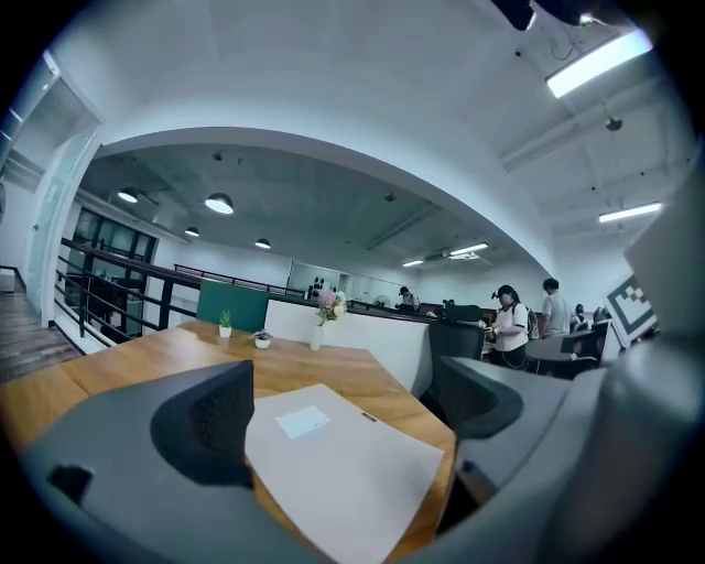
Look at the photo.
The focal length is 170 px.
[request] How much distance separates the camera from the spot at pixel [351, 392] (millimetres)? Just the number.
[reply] 470
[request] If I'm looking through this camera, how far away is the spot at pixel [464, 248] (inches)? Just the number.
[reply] 155.3
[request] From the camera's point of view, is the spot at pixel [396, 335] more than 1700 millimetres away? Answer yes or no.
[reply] no
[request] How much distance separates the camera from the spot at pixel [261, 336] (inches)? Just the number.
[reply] 24.8
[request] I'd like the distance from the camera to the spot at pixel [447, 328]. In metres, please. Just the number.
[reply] 1.065
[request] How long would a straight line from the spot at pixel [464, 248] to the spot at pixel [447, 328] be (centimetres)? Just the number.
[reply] 391.9
